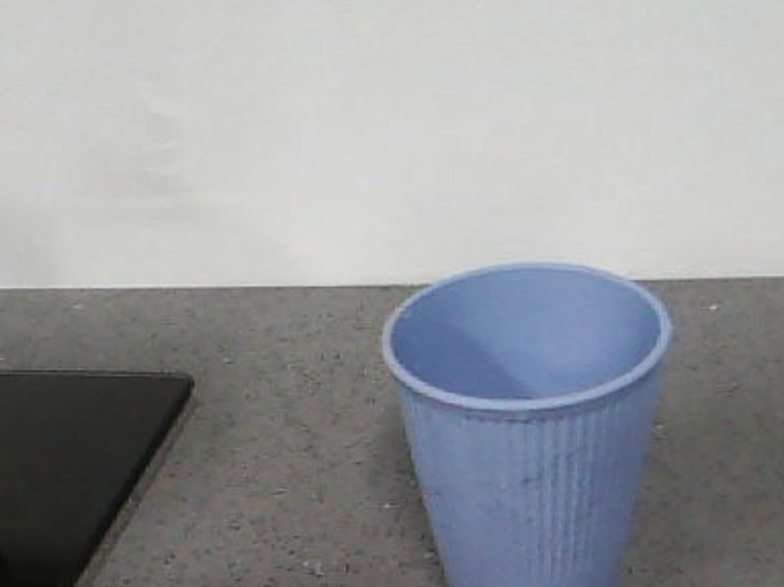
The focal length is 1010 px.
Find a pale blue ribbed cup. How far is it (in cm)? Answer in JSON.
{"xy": [525, 365], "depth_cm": 34.0}
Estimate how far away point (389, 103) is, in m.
0.493
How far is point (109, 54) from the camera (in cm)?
50.6
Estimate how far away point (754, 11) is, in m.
0.438
